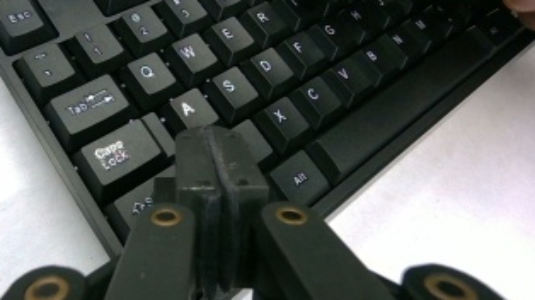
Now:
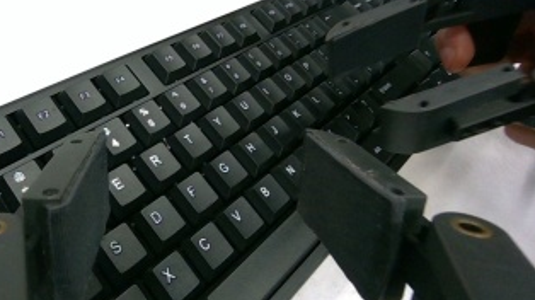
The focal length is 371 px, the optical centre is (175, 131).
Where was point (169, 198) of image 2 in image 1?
[277, 51]
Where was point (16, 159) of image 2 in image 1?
[132, 5]
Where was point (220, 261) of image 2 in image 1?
[329, 111]
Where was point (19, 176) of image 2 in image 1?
[136, 17]
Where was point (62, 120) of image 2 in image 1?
out of view
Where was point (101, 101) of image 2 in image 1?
out of view
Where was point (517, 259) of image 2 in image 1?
on the gripper
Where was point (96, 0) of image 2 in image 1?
out of view
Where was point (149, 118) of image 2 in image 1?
out of view
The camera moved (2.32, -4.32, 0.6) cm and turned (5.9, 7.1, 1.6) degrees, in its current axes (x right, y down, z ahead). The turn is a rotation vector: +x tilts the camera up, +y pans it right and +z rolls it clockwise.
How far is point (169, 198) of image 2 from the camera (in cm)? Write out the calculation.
In image 1: (277, 51)
Lens distortion: small
Without the rotation = (277, 51) rotated by (-5.9, -7.1, -1.6) degrees = (226, 90)
Parallax in y = 90 − 198 = -108 px
Pixels from centre = 90 − 131 = -41 px
Depth = (focal length × move down − pixels from centre × move ahead) / parallax = (371 × (-4.32) − (-41) × 0.6) / (-108) = (-1602.72 − (-24.6)) / (-108) = -1578.12 / (-108) = 14.6 cm
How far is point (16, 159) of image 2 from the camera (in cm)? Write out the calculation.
In image 1: (132, 5)
Lens distortion: small
Without the rotation = (132, 5) rotated by (-5.9, -7.1, -1.6) degrees = (83, 46)
Parallax in y = 46 − 159 = -113 px
Pixels from centre = 46 − 131 = -85 px
Depth = (focal length × move down − pixels from centre × move ahead) / parallax = (371 × (-4.32) − (-85) × 0.6) / (-113) = (-1602.72 − (-51)) / (-113) = -1551.72 / (-113) = 13.7 cm
